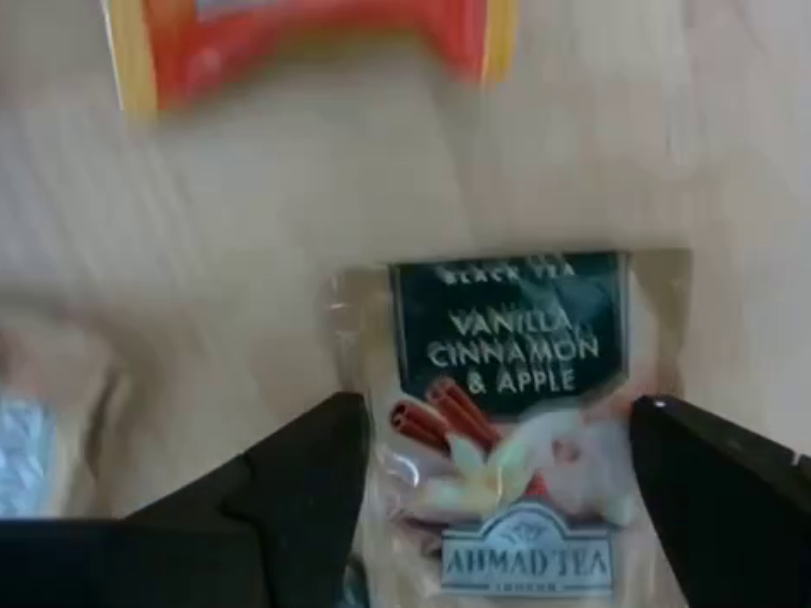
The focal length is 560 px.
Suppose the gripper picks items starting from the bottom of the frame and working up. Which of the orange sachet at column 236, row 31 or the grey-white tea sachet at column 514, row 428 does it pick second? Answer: the orange sachet
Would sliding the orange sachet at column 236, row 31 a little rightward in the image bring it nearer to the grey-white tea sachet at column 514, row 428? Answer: yes
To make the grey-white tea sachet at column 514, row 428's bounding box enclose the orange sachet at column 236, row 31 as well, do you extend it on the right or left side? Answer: left
